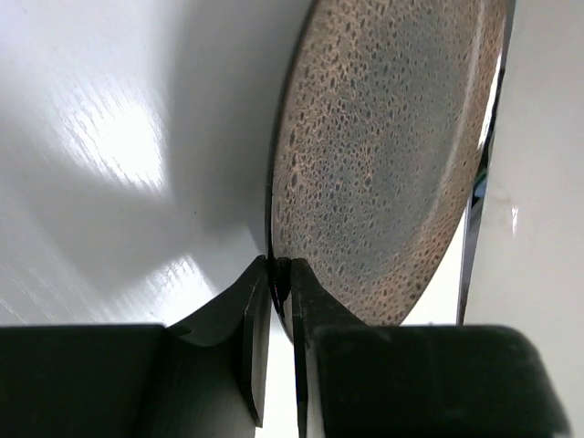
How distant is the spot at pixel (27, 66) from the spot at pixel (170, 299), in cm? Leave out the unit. 9.3
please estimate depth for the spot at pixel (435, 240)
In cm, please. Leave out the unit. 26.3
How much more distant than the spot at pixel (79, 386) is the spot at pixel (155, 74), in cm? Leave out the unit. 8.6
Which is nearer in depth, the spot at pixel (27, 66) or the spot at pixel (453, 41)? spot at pixel (27, 66)
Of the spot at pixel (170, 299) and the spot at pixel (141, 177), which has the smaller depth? spot at pixel (141, 177)
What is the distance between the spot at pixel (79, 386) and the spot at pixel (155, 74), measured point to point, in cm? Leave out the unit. 11.0
